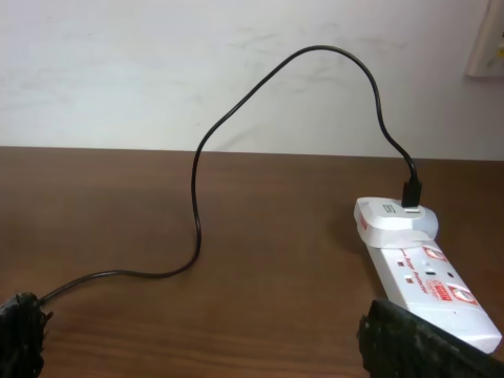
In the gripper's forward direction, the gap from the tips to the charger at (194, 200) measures 35.8 centimeters.
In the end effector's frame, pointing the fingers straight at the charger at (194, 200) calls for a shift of 1.8 centimeters left and 14.4 centimeters down.
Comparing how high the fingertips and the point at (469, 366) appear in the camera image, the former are higher.
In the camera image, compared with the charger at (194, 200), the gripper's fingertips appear lower.
